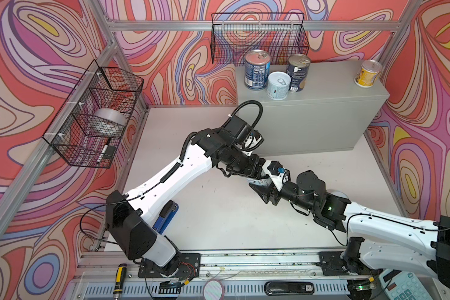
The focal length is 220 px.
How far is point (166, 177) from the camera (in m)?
0.454
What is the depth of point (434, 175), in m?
0.777
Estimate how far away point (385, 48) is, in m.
1.016
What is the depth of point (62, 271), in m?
0.682
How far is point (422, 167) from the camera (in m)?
0.832
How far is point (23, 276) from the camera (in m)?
0.560
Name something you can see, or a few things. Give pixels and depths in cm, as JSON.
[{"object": "chopped tomato can", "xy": [298, 64], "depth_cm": 73.1}, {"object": "green circuit board", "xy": [166, 287], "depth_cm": 71.6}, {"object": "black barcode device", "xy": [270, 288], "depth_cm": 65.6}, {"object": "yellow black screwdriver", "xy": [121, 272], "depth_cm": 70.6}]
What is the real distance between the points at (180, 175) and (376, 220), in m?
0.454
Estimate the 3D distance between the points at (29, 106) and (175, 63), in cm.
60.8
